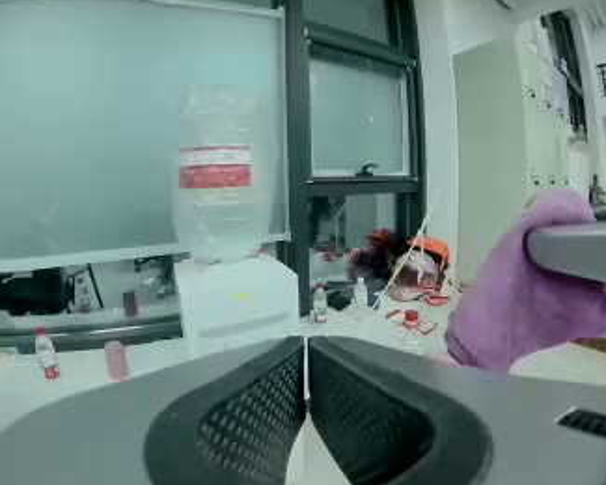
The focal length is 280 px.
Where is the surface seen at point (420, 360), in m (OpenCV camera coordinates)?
(0.039, 0.041, 0.090)

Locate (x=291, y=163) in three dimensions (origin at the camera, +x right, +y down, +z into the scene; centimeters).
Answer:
(-5.4, -38.2, 131.7)

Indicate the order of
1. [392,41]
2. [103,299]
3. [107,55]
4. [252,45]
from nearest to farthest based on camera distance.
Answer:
1. [107,55]
2. [252,45]
3. [103,299]
4. [392,41]

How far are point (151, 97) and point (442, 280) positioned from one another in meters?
1.759

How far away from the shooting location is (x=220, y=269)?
726mm

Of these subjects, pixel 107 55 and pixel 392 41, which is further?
pixel 392 41

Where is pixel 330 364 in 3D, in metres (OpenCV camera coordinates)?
(0.010, 0.043, 0.097)

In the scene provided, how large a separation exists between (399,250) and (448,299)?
55.6cm

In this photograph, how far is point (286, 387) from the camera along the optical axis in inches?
3.87

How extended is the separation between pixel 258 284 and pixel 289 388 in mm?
598

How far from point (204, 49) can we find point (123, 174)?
0.685m

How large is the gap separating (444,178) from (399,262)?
0.581 metres

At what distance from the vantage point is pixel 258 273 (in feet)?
2.370

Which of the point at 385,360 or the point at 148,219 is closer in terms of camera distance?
the point at 385,360

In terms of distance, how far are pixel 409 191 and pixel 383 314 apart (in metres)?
0.815

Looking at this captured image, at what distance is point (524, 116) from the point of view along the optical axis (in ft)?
3.574

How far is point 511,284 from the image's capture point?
0.154 meters

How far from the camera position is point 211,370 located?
8.7 cm

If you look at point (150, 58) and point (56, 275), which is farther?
point (56, 275)

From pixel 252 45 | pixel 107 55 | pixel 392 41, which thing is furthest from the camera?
pixel 392 41

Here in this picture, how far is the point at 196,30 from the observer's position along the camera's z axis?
104.4 centimetres

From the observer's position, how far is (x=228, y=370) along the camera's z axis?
0.087 m

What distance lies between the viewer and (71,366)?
92.4 cm
